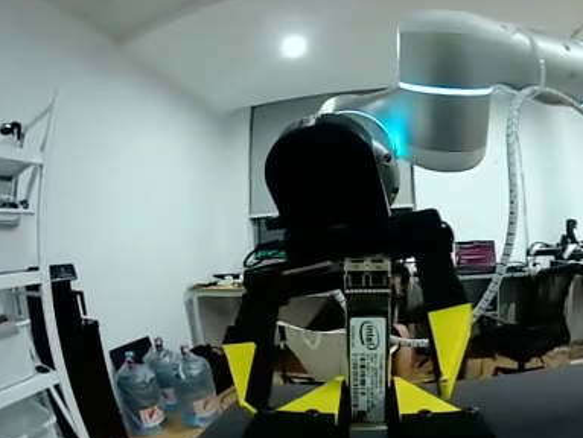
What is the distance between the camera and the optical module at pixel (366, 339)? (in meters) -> around 0.102m
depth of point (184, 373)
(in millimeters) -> around 1654mm
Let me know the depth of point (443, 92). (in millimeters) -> around 256mm
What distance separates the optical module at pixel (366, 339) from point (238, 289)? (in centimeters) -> around 253.4cm
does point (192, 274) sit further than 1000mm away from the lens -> yes
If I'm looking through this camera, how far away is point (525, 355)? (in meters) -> around 1.258m
